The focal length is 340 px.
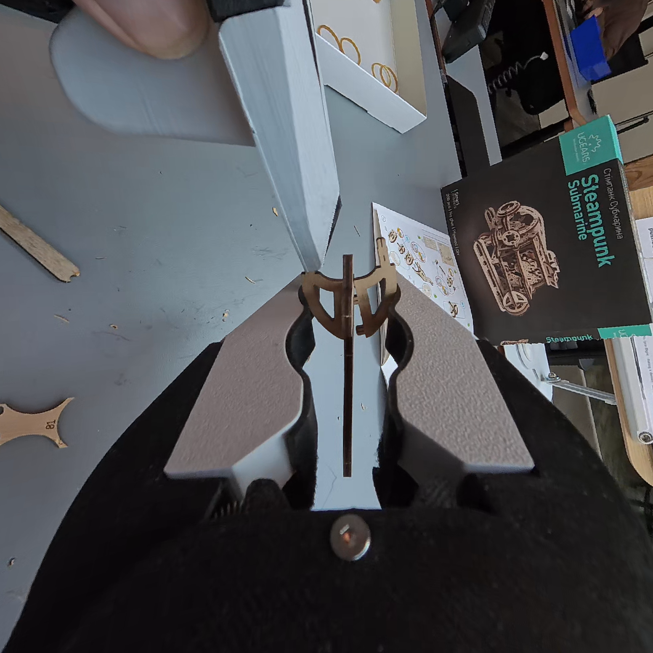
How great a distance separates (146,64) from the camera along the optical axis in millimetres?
76

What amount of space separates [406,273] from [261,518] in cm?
28.4

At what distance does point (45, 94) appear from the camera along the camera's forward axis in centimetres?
16.5

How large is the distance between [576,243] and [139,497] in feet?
1.226

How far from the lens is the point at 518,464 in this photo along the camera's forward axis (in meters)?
0.063

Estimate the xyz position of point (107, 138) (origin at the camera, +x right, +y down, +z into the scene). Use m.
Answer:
(-0.112, -0.099, 0.180)

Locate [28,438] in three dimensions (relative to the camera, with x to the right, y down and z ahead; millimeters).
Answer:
(-120, 45, 155)

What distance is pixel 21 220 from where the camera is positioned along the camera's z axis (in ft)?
0.517

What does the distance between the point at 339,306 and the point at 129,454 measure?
0.224ft

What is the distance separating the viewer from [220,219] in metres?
0.215

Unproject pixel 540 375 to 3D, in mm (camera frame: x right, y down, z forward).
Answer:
(347, 76, 522)

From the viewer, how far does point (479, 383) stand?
0.079 meters

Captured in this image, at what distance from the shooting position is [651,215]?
33.1 cm

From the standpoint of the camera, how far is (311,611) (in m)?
0.046

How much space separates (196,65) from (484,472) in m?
0.105

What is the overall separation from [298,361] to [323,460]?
16.6cm

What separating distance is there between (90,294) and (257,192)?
0.388 feet

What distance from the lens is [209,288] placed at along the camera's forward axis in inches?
8.15
